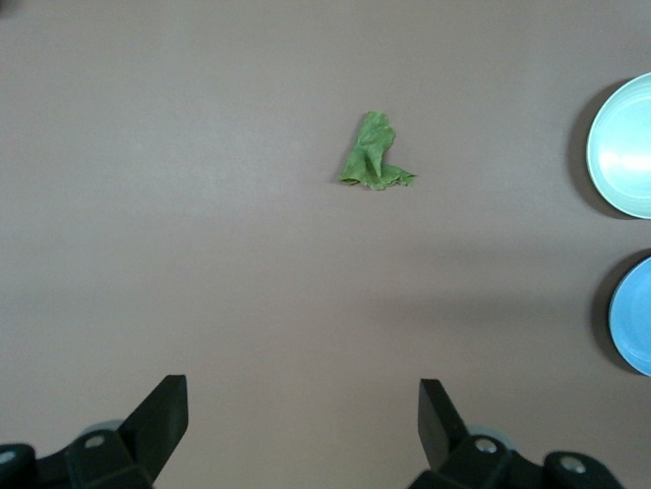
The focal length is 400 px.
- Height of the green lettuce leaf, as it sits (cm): 3.4
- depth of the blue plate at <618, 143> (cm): 54.9
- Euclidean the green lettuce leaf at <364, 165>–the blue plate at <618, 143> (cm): 35.9
